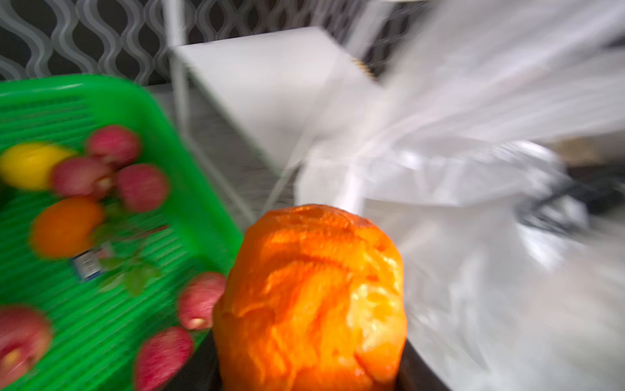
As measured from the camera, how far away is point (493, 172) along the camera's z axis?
198 mm

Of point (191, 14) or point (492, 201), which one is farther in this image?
point (191, 14)

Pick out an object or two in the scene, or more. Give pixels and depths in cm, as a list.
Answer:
- basket [135, 91]: 28.7 cm

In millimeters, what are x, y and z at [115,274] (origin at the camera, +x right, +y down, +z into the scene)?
(-226, 102, 258)

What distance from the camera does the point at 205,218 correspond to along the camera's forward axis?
10.71 inches

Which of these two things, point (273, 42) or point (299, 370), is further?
point (273, 42)

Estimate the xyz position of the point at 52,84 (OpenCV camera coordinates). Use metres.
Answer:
(-0.292, -0.105, 0.250)

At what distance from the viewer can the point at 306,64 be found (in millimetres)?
357

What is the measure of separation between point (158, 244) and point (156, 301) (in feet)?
0.220

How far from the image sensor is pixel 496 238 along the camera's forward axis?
0.203m

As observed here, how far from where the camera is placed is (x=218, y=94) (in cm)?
25.8

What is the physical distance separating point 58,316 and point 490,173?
45.5cm

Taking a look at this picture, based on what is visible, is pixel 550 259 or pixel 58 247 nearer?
pixel 550 259

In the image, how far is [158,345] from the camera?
0.710ft

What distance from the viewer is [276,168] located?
0.802 feet

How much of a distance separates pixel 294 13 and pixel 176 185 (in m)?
0.476

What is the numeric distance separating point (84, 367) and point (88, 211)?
0.149m

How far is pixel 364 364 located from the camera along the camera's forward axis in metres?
0.053
